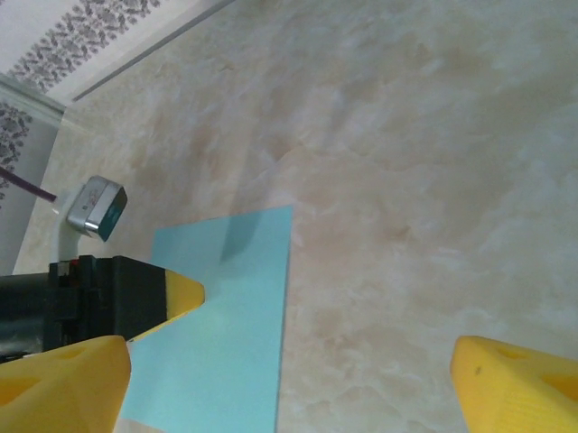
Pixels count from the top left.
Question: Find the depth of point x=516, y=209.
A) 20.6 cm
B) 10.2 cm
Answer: A) 20.6 cm

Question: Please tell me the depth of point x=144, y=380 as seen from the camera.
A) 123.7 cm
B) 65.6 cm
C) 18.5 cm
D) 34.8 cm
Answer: D) 34.8 cm

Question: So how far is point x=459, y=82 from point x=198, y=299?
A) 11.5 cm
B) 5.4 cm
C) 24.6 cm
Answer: C) 24.6 cm

